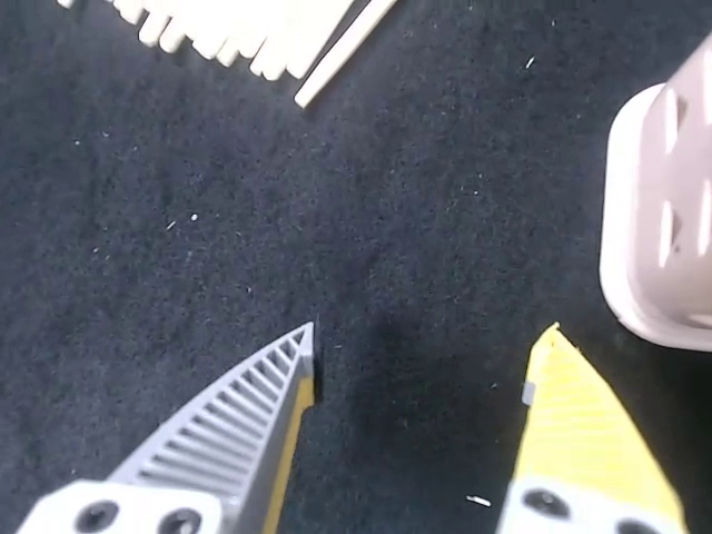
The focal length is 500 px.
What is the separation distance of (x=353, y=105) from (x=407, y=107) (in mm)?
18

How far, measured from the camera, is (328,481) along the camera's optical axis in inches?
5.91

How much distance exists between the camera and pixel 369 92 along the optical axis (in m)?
0.167

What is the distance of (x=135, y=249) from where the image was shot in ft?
0.555

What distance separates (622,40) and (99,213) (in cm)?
18.0

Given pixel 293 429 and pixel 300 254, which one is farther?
pixel 300 254

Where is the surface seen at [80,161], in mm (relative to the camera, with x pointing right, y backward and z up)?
(-96, -177, 37)

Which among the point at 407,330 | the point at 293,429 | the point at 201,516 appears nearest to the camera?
the point at 201,516

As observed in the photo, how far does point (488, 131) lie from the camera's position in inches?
6.29

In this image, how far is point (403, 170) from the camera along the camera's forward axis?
0.162 metres

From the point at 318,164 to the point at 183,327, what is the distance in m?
0.069

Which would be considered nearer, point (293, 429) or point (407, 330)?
point (293, 429)

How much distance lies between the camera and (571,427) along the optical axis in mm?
91

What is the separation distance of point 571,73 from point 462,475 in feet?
0.418

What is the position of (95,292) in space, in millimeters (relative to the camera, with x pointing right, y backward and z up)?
(-87, -169, -9)

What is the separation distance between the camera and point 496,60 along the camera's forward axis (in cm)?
16.3

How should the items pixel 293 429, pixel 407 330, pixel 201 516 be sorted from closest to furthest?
pixel 201 516, pixel 293 429, pixel 407 330

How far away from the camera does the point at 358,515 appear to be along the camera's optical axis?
0.485 feet

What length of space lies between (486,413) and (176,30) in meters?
0.164

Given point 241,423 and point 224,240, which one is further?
point 224,240

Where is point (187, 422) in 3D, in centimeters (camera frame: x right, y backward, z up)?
(-3.3, -9.8, -3.0)

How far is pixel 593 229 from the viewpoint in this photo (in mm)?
151

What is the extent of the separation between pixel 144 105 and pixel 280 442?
0.133m
